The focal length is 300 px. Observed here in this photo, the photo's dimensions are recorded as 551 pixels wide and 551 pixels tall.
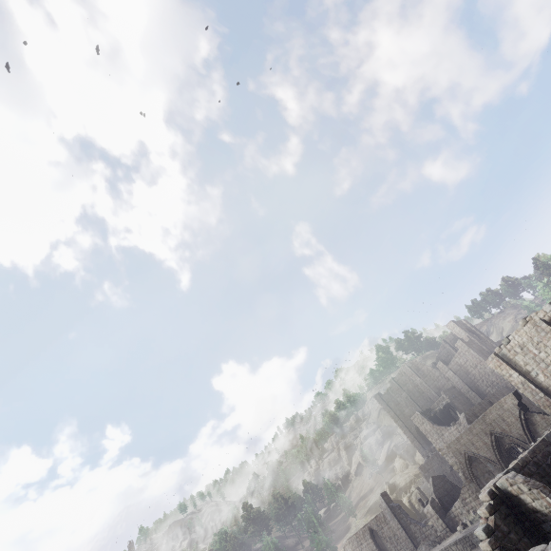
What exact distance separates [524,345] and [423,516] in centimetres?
4431

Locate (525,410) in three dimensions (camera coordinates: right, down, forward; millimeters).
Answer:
(21020, 11474, 25434)

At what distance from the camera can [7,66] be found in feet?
198

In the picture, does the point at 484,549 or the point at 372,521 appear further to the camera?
the point at 372,521

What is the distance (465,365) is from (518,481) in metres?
35.5

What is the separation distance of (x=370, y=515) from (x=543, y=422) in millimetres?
66774

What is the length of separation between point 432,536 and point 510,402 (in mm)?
18884

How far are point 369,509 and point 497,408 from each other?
223 feet

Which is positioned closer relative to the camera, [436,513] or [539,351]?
[539,351]

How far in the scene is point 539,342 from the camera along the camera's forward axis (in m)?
23.3

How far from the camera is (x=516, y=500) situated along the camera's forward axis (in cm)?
1729

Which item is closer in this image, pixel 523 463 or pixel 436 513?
pixel 523 463

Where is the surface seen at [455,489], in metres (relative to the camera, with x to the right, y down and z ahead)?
(21.63, 25.91, 36.02)

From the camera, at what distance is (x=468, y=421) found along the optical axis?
3177 cm

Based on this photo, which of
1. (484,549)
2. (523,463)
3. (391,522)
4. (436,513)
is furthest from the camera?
(391,522)

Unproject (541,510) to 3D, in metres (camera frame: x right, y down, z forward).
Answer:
(14.34, 12.77, 16.19)

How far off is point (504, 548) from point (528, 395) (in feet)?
41.7

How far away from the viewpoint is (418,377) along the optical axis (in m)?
53.7

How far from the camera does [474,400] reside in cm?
4689

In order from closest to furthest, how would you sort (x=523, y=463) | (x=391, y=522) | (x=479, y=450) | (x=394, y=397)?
(x=523, y=463) < (x=479, y=450) < (x=391, y=522) < (x=394, y=397)

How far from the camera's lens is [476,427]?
28892mm

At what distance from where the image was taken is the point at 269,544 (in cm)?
6884

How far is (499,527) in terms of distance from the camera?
16630 mm
